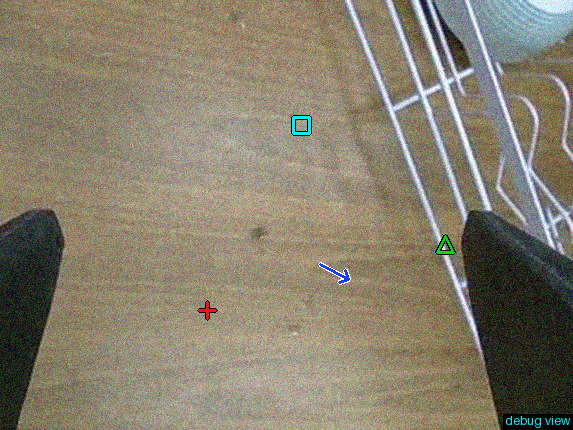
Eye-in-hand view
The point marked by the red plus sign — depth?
Close to 36.2 centimeters.
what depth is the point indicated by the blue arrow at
The point indicated by the blue arrow sits about 40.1 centimeters away.
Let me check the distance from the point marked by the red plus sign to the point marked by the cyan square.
I'd say 10.8 centimeters.
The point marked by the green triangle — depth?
It's about 43.1 centimeters away.
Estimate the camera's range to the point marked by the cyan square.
Looks like 38.4 centimeters.
